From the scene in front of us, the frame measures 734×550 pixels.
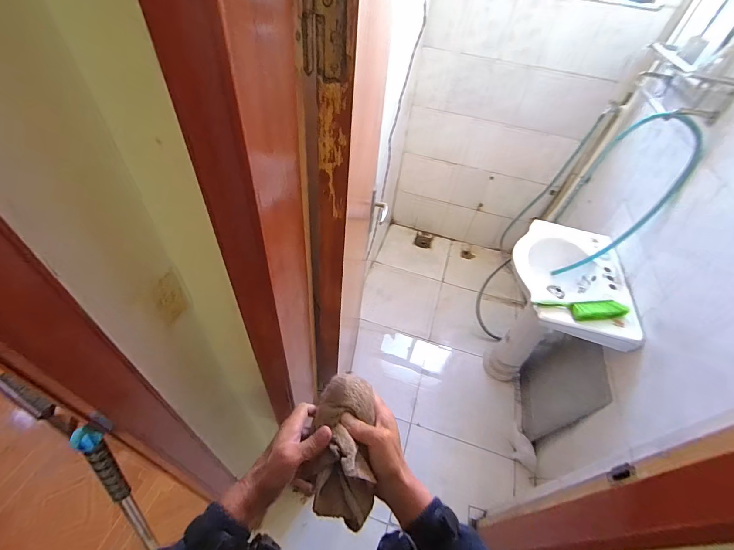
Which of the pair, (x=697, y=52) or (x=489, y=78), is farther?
(x=489, y=78)

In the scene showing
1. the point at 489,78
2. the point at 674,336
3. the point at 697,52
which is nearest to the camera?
the point at 674,336

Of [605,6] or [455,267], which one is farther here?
[455,267]

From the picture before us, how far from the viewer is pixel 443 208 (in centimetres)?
238.2

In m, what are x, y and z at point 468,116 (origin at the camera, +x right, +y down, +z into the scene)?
(0.600, -0.937, 1.953)

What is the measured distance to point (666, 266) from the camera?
1086 mm

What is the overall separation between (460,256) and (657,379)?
150.7 cm

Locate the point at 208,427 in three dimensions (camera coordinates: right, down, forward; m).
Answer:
(-0.337, 0.325, 0.692)

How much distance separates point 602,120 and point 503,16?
68.7 centimetres

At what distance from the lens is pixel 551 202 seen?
2010mm

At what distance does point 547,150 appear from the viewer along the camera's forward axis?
6.078 ft

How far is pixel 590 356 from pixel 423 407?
0.77 metres

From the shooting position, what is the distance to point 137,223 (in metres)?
0.36

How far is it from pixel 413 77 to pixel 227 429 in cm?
192.5

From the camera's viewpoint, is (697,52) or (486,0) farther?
(486,0)

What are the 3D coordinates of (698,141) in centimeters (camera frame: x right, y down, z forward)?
(108.1, -43.5, 108.4)

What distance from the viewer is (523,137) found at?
6.239ft

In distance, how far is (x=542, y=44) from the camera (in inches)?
62.42

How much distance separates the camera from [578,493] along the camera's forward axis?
772 mm

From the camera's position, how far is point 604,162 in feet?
5.43

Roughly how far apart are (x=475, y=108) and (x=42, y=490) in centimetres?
271.6

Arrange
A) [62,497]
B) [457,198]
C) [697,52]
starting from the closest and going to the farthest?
[697,52], [62,497], [457,198]

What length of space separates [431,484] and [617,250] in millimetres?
1237
